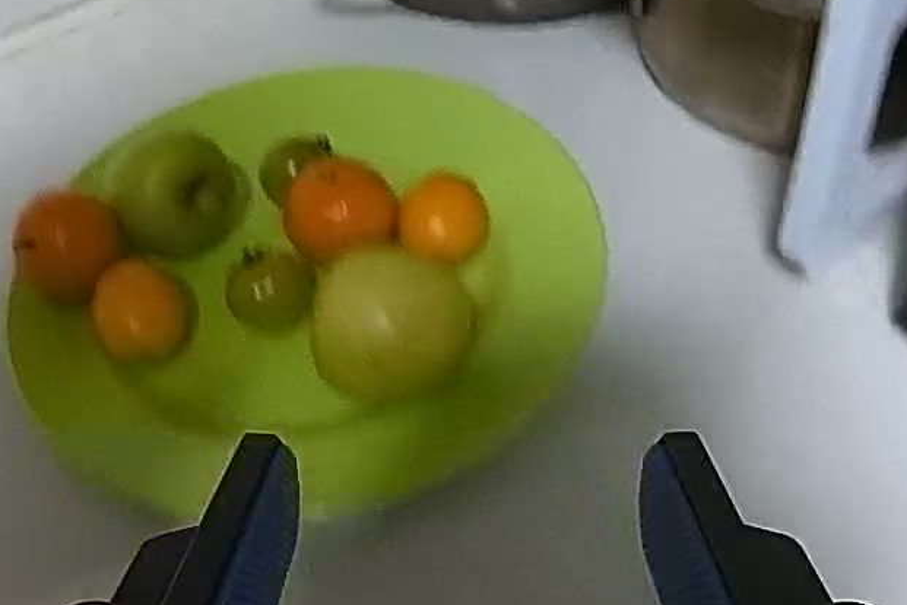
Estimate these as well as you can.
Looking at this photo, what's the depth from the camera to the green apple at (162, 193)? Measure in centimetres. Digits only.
31.4
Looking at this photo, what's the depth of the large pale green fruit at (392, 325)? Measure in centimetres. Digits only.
26.0
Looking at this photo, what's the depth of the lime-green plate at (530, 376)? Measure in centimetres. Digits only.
27.5
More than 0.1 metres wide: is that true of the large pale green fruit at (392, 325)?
nope
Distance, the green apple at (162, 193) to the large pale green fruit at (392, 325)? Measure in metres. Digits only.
0.111
